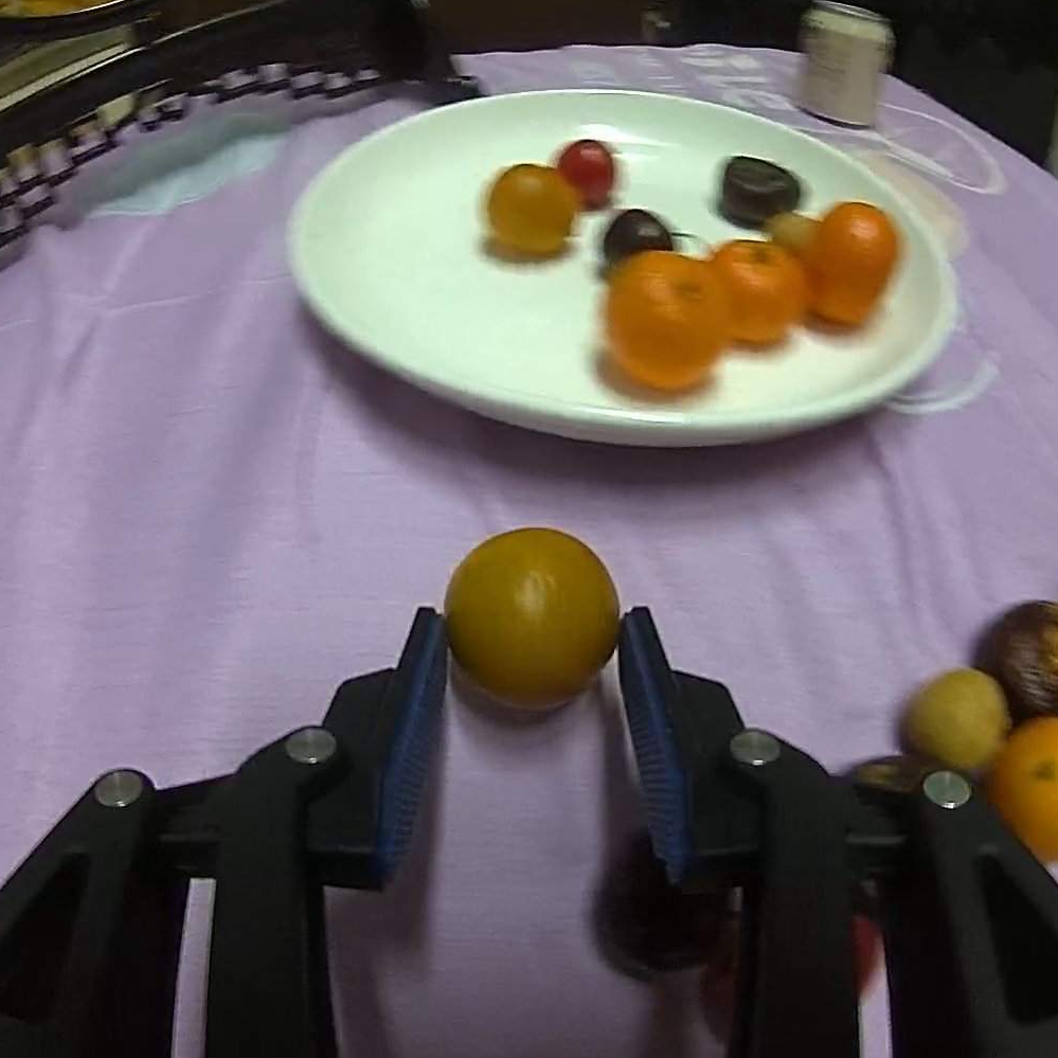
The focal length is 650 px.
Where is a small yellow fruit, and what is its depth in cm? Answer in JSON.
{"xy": [961, 716], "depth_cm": 11.4}
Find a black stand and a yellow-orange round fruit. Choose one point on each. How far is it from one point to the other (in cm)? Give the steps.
Black stand: pixel (168, 74), depth: about 30.4 cm
Yellow-orange round fruit: pixel (534, 617), depth: about 11.0 cm
Difference across the image: about 34.4 cm
Depth difference = 30.4 - 11.0 = 19.4 cm
Straight-line distance = sqrt(difference across the image^2 + depth difference^2) = sqrt(34.4^2 + 19.4^2) = 39.5 cm
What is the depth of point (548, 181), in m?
0.23
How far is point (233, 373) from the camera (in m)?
0.22
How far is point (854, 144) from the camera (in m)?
0.36
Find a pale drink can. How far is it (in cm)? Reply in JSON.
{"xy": [844, 61], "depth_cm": 35.7}
